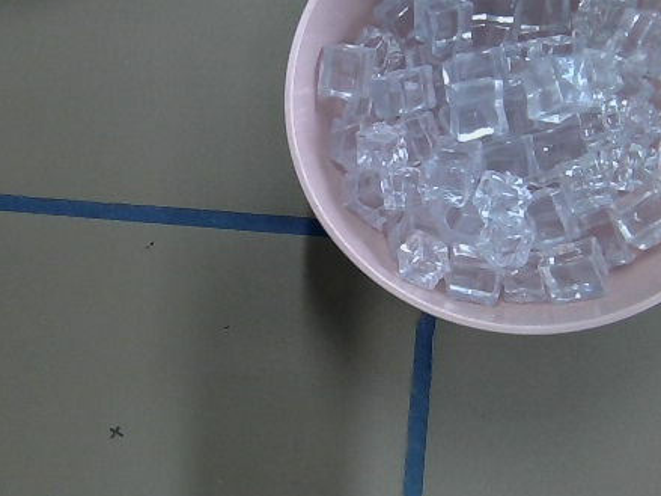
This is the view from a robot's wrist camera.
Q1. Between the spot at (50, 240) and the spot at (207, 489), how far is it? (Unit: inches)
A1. 6.7 in.

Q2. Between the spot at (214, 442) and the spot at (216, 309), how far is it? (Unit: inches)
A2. 2.9 in.

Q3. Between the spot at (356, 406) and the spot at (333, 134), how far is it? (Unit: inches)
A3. 5.8 in.

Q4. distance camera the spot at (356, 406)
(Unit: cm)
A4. 38.1 cm.

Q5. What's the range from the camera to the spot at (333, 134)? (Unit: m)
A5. 0.342 m.

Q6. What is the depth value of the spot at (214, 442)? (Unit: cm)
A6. 38.5 cm.

